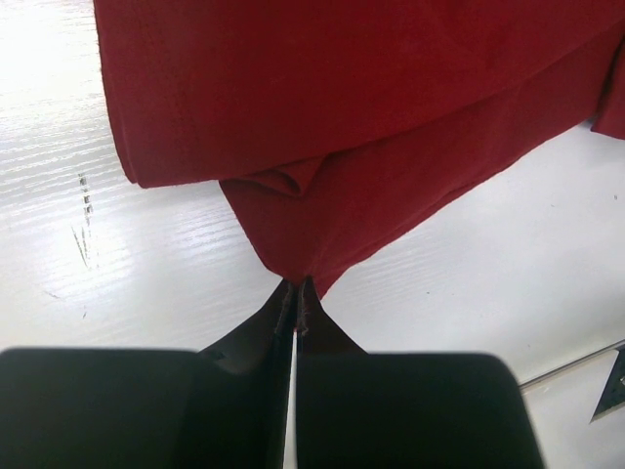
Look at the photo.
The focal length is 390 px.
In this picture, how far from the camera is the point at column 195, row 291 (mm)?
218 mm from the camera.
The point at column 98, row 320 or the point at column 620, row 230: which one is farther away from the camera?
The more distant is the point at column 620, row 230.
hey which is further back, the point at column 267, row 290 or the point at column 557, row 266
The point at column 557, row 266 is more distant.
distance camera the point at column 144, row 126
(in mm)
About 145 mm from the camera.
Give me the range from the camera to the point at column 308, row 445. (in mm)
29 mm from the camera.
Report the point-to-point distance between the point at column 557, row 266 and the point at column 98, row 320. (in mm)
That's roughly 342 mm.
